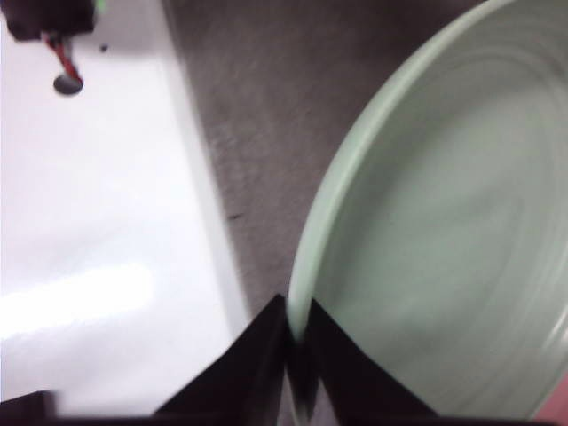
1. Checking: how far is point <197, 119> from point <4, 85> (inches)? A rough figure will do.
That's roughly 5 in.
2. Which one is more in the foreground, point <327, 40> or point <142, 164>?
It looks like point <142, 164> is nearer.
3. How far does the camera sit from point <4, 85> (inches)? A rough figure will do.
Looks like 11 in.
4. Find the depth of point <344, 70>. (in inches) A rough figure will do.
12 in or so.
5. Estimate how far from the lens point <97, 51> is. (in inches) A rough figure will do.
Point <97, 51> sits about 12 in away.
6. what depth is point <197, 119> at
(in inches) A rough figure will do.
11 in or so.
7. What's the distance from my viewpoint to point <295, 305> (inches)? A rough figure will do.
Roughly 4 in from the viewpoint.
